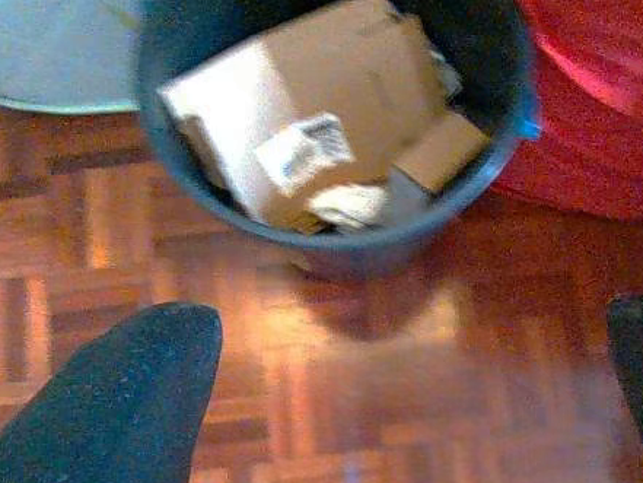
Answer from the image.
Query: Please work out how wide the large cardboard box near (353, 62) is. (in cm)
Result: 23.8 cm, roughly.
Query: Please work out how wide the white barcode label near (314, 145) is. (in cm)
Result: 5.5 cm, roughly.
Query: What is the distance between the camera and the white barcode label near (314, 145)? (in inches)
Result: Close to 23.6 in.
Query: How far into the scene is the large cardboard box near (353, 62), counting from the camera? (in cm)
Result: That's 56.6 cm.
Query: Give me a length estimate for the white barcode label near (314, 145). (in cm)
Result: around 9.1 cm
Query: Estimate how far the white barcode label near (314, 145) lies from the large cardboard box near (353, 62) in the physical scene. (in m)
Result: approx 0.091 m
